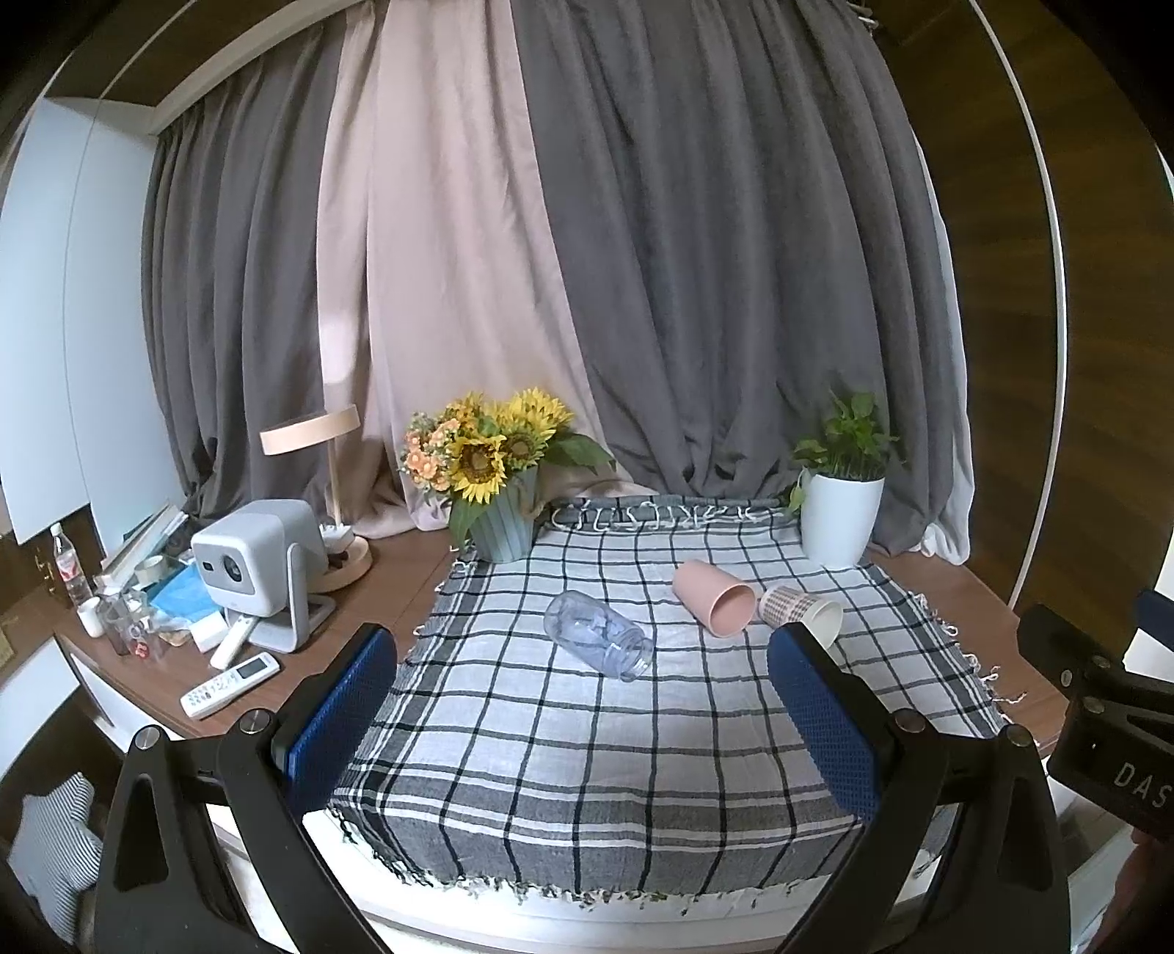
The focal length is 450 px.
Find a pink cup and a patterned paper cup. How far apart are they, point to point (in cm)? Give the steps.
Pink cup: at (711, 594), depth ≈ 51.9 cm
Patterned paper cup: at (784, 604), depth ≈ 50.0 cm
Offset in the image plane ≈ 9.2 cm
Depth offset = 51.9 - 50.0 = 1.9 cm
Distance = √(offset in the image plane² + depth offset²) = √(9.2² + 1.9²) = 9.4 cm
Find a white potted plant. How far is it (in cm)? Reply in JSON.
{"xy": [837, 492], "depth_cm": 59.6}
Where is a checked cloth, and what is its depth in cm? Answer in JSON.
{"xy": [503, 766], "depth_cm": 36.8}
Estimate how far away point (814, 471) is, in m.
0.62
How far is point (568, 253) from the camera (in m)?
0.72
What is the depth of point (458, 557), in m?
0.77
